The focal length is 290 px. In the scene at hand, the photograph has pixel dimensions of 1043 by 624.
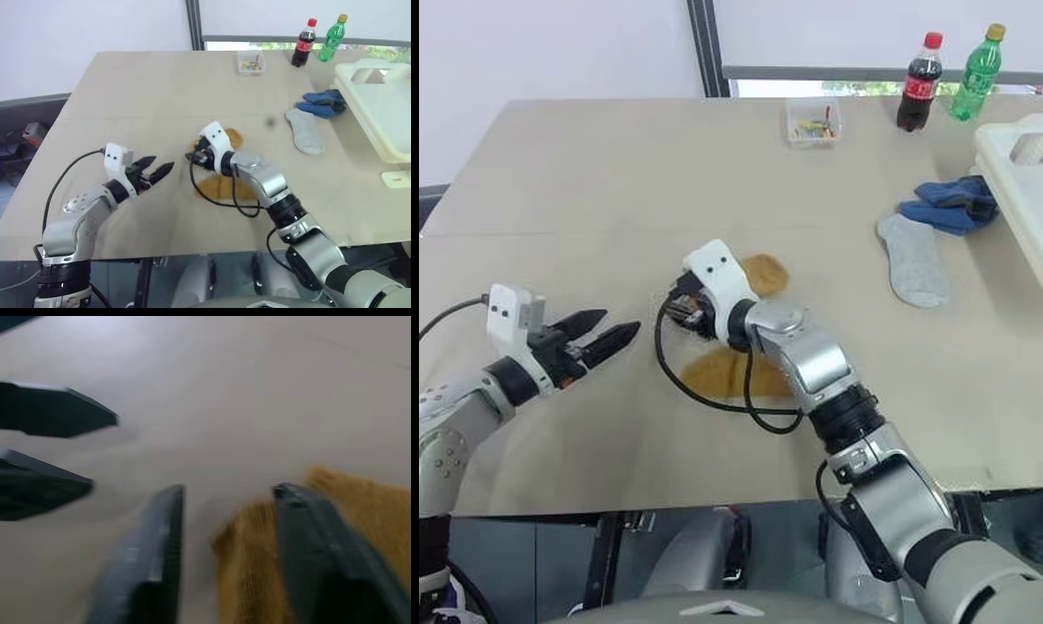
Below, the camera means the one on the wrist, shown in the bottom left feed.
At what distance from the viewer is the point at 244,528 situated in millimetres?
113

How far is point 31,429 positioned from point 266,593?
0.14m

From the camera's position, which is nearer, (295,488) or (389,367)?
(295,488)

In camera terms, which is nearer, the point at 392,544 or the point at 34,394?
the point at 392,544

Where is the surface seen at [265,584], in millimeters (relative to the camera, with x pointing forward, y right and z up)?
(96, 20, -38)

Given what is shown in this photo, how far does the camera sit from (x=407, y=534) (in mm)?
106

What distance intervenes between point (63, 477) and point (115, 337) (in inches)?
10.45

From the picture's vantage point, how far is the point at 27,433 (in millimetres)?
158

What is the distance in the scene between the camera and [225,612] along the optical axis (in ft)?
0.32

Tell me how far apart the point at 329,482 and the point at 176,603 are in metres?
0.08

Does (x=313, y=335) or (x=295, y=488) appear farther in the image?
(x=313, y=335)

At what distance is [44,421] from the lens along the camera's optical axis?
0.16 m

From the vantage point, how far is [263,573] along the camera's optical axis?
100 millimetres

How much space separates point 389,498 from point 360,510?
1.3 cm

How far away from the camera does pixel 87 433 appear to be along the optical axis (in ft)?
0.52

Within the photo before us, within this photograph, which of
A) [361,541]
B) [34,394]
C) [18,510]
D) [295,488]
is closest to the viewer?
[361,541]

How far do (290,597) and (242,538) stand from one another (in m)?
0.04

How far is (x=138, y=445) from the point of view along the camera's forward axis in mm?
179

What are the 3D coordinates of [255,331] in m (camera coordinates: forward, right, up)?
(0.254, 0.043, 0.122)

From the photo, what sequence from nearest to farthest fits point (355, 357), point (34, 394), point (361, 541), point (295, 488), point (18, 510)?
point (361, 541) → point (295, 488) → point (18, 510) → point (34, 394) → point (355, 357)

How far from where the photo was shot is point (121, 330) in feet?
1.08

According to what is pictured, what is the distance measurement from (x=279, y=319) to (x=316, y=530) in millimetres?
247

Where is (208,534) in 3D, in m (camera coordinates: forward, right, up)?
(0.120, 0.001, -0.026)
